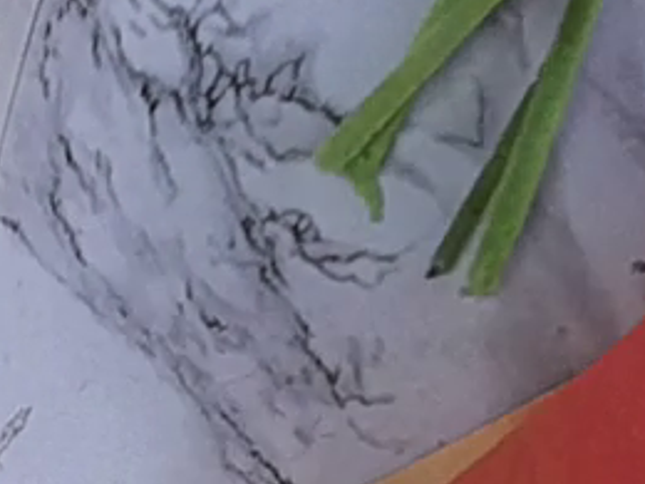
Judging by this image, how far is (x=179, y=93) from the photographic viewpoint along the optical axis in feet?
0.633

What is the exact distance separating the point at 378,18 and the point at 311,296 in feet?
0.227

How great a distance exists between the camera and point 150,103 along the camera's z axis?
7.55 inches

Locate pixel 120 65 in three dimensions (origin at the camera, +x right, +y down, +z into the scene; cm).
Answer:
(-4.7, -4.0, 19.2)

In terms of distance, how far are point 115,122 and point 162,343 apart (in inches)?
1.99

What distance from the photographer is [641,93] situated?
0.690 ft

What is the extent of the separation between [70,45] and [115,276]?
55 mm

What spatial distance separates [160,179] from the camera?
0.189 metres

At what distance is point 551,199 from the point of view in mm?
202

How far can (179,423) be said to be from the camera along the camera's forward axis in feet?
0.593

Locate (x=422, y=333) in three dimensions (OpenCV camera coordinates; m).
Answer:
(0.022, 0.021, 0.192)

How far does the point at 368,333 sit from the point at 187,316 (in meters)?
0.040

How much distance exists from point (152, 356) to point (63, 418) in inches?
0.95

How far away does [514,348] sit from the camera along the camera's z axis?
7.64 inches

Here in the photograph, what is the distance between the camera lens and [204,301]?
0.186 meters

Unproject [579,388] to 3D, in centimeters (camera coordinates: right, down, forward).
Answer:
(6.0, 3.5, 19.2)

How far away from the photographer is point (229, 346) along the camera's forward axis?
7.29 inches

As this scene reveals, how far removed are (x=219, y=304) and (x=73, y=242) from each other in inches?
1.39
